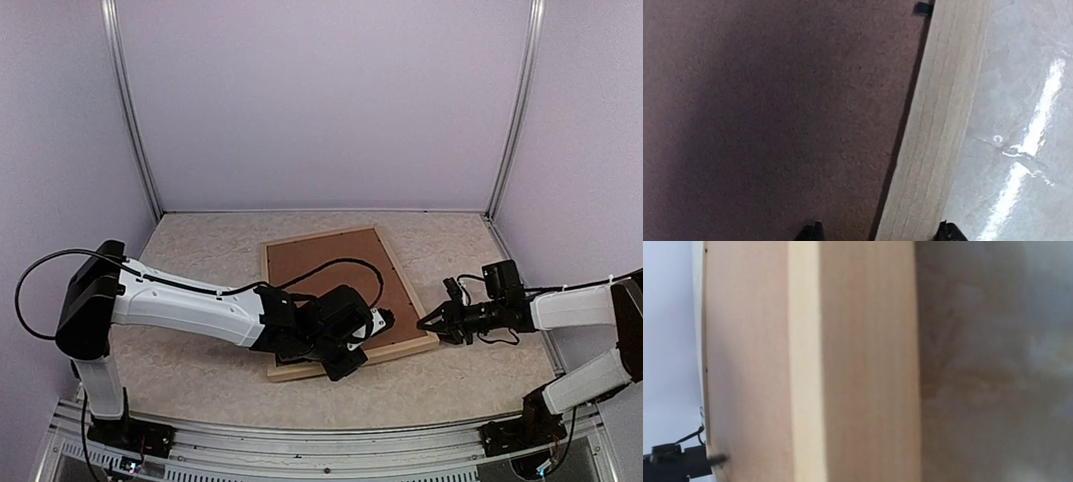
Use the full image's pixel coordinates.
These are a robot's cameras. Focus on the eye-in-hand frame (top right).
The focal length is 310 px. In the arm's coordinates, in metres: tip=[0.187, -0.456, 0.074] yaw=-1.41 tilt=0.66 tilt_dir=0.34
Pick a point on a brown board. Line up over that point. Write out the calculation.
Brown board: at (727, 95)
Going straight down, the gripper lands at: (878, 238)
Offset right in the picture ≈ -0.061 m
Offset up in the picture ≈ 0.053 m
Picture right, in the arm's axes = (cos(yaw), sin(yaw)) = (cos(-1.41), sin(-1.41)) = (0.160, -0.987)
Picture up, in the arm's axes = (-sin(yaw), cos(yaw)) = (0.987, 0.160)
Move = offset right × picture right + offset up × picture up = -0.061 × (0.160, -0.987) + 0.053 × (0.987, 0.160) = (0.043, 0.069) m
New position = tip + move = (0.187, -0.456) + (0.043, 0.069) = (0.230, -0.387) m
Length of the move = √(0.043² + 0.069²) = 0.081 m
Lined up before the move (within 0.02 m)? 0.081 ≥ 0.02, so no
